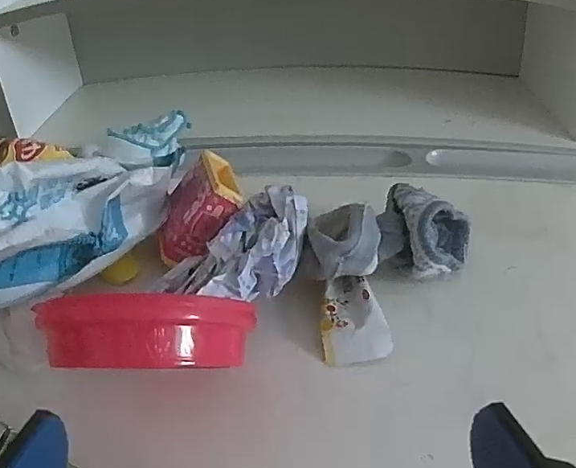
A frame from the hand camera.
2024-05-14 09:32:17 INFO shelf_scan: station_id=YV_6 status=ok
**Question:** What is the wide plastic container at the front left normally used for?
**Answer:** It is normally used for holding food or small items.

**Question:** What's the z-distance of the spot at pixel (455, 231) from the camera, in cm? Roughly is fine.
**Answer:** 24 centimeters

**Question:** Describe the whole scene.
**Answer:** A mix of wrappers, crumpled paper, rolled cloth and a plastic container sits on a pale surface with a raised ledge behind it. Most of the clutter is on the left and in the middle, while the right side is mostly empty. Two dark gripper tips show at the bottom corners.

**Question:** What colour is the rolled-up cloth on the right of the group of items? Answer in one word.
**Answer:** Grey

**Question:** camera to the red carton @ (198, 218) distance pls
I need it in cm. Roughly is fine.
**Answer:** 24 centimeters

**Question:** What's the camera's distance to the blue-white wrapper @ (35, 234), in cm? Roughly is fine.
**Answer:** 18 centimeters

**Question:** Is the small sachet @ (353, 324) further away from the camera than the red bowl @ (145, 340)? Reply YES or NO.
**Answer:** YES

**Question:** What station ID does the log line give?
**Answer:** The station ID is YV_6.

